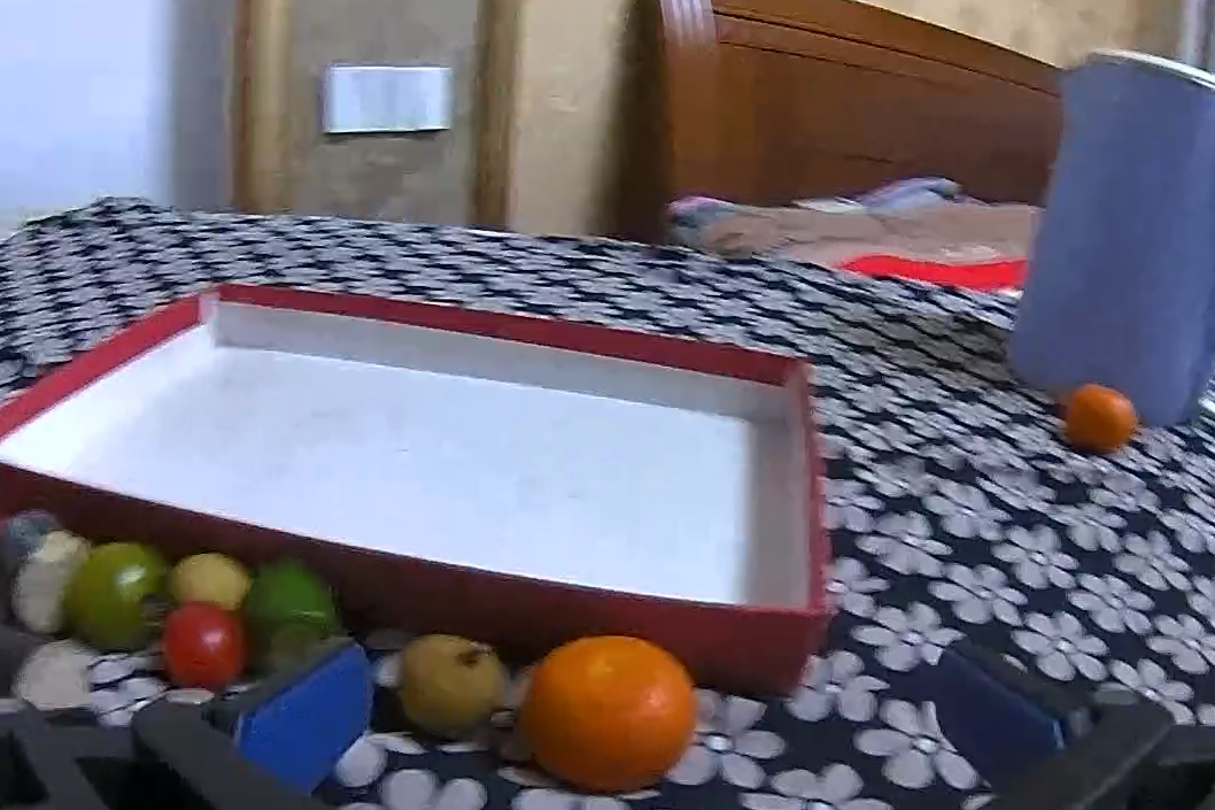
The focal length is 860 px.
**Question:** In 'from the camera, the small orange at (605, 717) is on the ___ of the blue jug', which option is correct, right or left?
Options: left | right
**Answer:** left

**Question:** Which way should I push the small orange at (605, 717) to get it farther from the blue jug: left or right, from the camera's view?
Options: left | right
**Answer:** left

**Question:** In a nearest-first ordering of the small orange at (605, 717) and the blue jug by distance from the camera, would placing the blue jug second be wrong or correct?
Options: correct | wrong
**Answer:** correct

